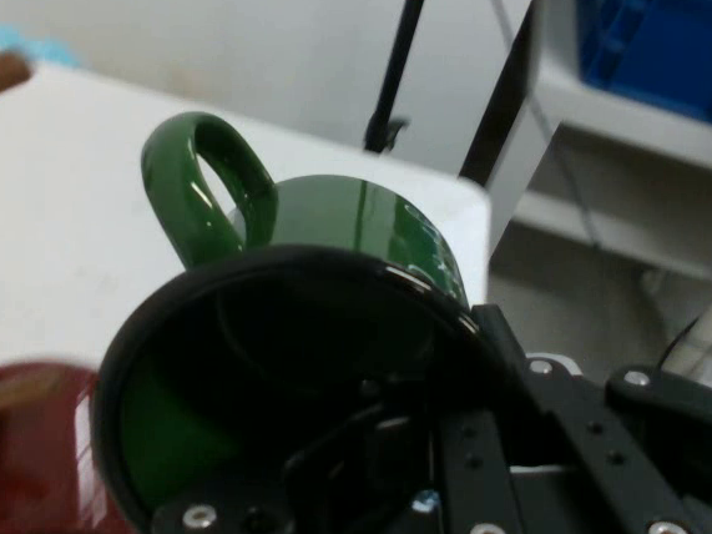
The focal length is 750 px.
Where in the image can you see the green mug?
[332,261]

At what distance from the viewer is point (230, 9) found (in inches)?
38.64

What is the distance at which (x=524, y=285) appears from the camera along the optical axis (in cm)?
143.2

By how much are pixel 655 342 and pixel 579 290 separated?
16.2 cm

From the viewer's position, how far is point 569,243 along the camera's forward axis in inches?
61.02

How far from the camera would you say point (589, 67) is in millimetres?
1035

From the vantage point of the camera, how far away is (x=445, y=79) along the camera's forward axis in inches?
41.66

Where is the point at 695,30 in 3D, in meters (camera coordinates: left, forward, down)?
(-0.424, 0.957, -0.297)

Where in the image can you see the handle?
[176, 190]

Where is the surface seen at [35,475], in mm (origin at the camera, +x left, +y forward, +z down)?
(121, 286, 79)

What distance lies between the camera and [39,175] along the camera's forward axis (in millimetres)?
554

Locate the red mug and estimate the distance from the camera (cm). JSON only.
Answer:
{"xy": [14, 459], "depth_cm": 28.9}

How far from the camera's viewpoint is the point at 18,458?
0.949ft

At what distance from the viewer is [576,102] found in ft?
3.411

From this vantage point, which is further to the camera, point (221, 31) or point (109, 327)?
point (221, 31)

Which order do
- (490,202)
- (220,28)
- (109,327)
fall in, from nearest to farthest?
(109,327) → (220,28) → (490,202)

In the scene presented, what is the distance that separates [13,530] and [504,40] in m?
0.901

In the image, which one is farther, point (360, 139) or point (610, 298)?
point (610, 298)

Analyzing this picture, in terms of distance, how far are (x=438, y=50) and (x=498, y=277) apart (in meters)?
0.538

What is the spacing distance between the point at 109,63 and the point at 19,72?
944 mm
